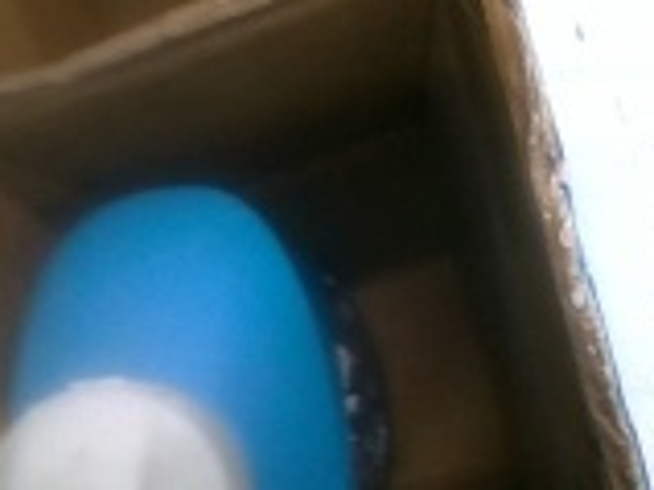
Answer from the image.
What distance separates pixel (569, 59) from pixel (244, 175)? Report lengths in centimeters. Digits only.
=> 11.2
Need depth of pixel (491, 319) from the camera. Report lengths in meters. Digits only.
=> 0.267
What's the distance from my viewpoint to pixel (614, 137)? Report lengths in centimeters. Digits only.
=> 29.6
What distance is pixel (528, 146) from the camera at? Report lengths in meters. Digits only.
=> 0.137
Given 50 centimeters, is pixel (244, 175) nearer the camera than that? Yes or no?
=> Yes
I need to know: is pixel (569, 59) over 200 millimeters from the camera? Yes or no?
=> Yes
